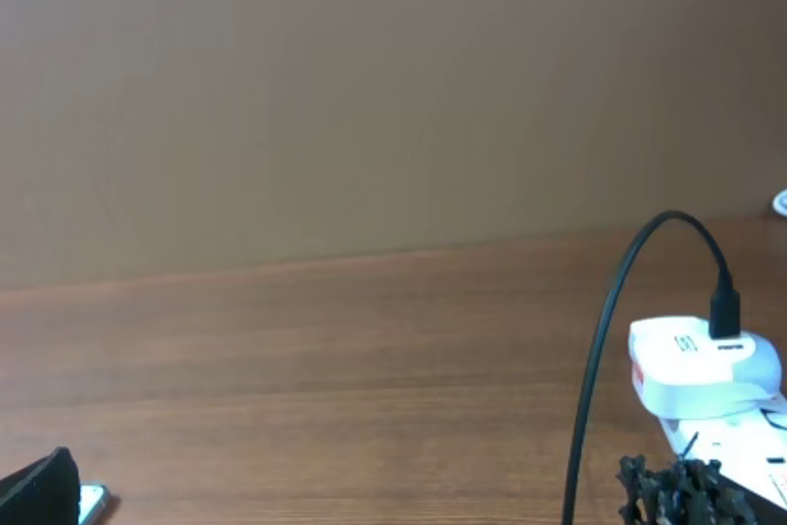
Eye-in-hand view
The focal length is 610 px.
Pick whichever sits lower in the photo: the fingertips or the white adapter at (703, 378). the fingertips
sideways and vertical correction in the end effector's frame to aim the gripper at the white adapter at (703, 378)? 16.8 cm to the right; 10.9 cm down
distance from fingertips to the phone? about 32.4 cm
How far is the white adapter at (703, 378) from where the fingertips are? about 27.3 cm
